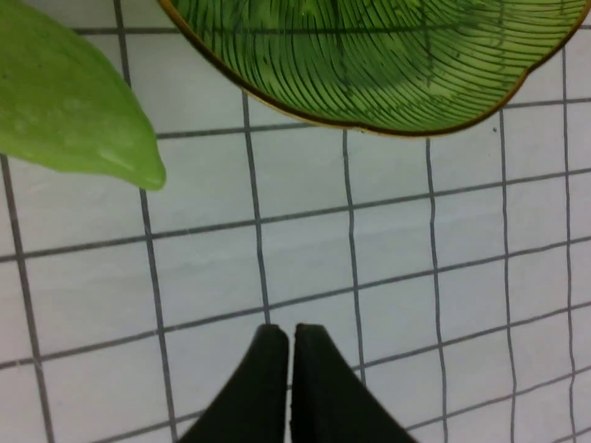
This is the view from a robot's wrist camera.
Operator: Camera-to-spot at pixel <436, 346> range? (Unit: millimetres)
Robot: 287 mm
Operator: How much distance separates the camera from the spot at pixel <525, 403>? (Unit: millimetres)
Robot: 320 mm
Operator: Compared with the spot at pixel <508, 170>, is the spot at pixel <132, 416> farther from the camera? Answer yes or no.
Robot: no
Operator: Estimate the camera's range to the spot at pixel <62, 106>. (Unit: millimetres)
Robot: 165 mm
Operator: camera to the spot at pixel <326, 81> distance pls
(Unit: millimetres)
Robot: 234 mm
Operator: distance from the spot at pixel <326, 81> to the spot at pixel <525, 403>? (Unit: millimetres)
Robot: 218 mm
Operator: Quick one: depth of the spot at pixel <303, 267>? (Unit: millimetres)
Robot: 249 mm
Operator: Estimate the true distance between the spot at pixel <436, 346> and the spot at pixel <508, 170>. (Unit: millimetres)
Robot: 100 mm
